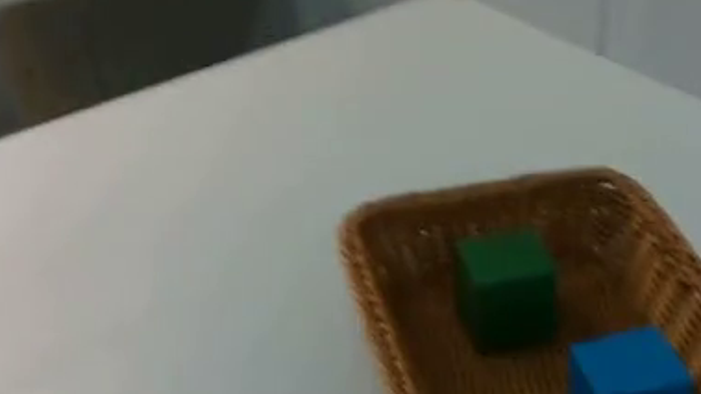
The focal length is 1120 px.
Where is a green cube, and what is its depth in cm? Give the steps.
Location: (505, 267)
Edge pixels: (499, 234), (514, 348)
Apparent span = √((514 - 499)² + (348 - 234)²) = 115 px
Real span ≈ 6.8 cm
Distance from the camera = focal length · real span / apparent span = 1120 · 6.8 / 115 = 66.2 cm
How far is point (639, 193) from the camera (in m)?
0.70
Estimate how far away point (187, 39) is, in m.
1.38
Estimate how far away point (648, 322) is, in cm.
67.2
